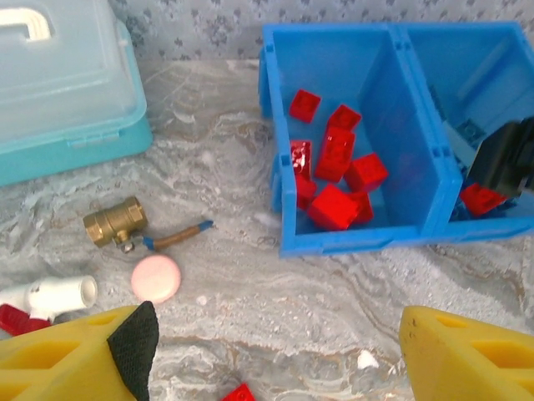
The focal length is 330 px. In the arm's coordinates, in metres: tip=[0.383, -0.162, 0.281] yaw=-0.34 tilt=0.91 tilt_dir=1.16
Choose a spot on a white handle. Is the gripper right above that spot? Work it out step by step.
White handle: at (25, 22)
Spot straight below the gripper: (253, 351)
Gap right in the picture ≈ -0.232 m
Gap up in the picture ≈ 0.285 m
Picture right, in the arm's axes = (cos(yaw), sin(yaw)) = (cos(-0.34), sin(-0.34)) = (0.943, -0.333)
Picture up, in the arm's axes = (-sin(yaw), cos(yaw)) = (0.333, 0.943)
Move = gap right × picture right + gap up × picture up = -0.232 × (0.943, -0.333) + 0.285 × (0.333, 0.943) = (-0.124, 0.346) m
New position = tip + move = (0.383, -0.162) + (-0.124, 0.346) = (0.259, 0.184) m
Length of the move = √((-0.124)² + 0.346²) = 0.368 m
Lined up (within 0.02 m)? 0.368 ≥ 0.02, so no
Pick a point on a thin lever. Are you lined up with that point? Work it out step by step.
Thin lever: at (179, 237)
Spot straight below the gripper: (253, 351)
Gap right in the picture ≈ -0.082 m
Gap up in the picture ≈ 0.110 m
Picture right, in the arm's axes = (cos(yaw), sin(yaw)) = (cos(-0.34), sin(-0.34)) = (0.943, -0.333)
Picture up, in the arm's axes = (-sin(yaw), cos(yaw)) = (0.333, 0.943)
Move = gap right × picture right + gap up × picture up = -0.082 × (0.943, -0.333) + 0.110 × (0.333, 0.943) = (-0.041, 0.131) m
New position = tip + move = (0.383, -0.162) + (-0.041, 0.131) = (0.342, -0.031) m
Length of the move = √((-0.041)² + 0.131²) = 0.137 m
Lined up (within 0.02 m)? 0.137 ≥ 0.02, so no
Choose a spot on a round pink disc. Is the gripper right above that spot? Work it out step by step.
Round pink disc: at (156, 277)
Spot straight below the gripper: (253, 351)
Gap right in the picture ≈ -0.101 m
Gap up in the picture ≈ 0.066 m
Picture right, in the arm's axes = (cos(yaw), sin(yaw)) = (cos(-0.34), sin(-0.34)) = (0.943, -0.333)
Picture up, in the arm's axes = (-sin(yaw), cos(yaw)) = (0.333, 0.943)
Move = gap right × picture right + gap up × picture up = -0.101 × (0.943, -0.333) + 0.066 × (0.333, 0.943) = (-0.073, 0.096) m
New position = tip + move = (0.383, -0.162) + (-0.073, 0.096) = (0.310, -0.066) m
Length of the move = √((-0.073)² + 0.096²) = 0.121 m
Lined up (within 0.02 m)? 0.121 ≥ 0.02, so no
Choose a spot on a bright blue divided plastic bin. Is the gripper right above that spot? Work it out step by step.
Bright blue divided plastic bin: at (333, 242)
Spot straight below the gripper: (253, 351)
Gap right in the picture ≈ 0.073 m
Gap up in the picture ≈ 0.095 m
Picture right, in the arm's axes = (cos(yaw), sin(yaw)) = (cos(-0.34), sin(-0.34)) = (0.943, -0.333)
Picture up, in the arm's axes = (-sin(yaw), cos(yaw)) = (0.333, 0.943)
Move = gap right × picture right + gap up × picture up = 0.073 × (0.943, -0.333) + 0.095 × (0.333, 0.943) = (0.100, 0.065) m
New position = tip + move = (0.383, -0.162) + (0.100, 0.065) = (0.483, -0.097) m
Length of the move = √(0.100² + 0.065²) = 0.119 m
Lined up (within 0.02 m)? 0.119 ≥ 0.02, so no
